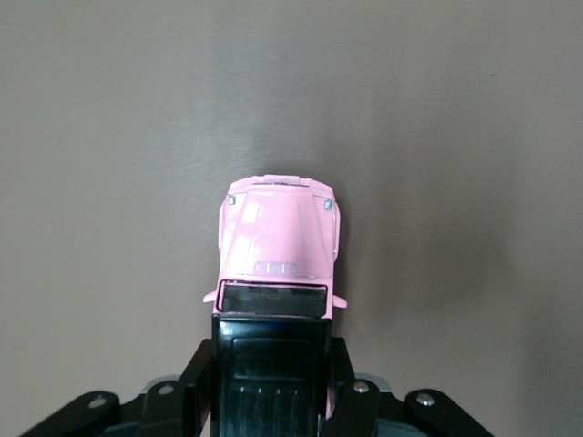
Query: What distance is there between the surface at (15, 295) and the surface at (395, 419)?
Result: 20.5 cm
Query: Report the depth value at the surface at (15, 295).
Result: 19.3 cm
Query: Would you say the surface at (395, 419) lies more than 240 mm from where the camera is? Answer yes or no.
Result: no
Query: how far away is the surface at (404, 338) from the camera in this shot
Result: 18.8 cm
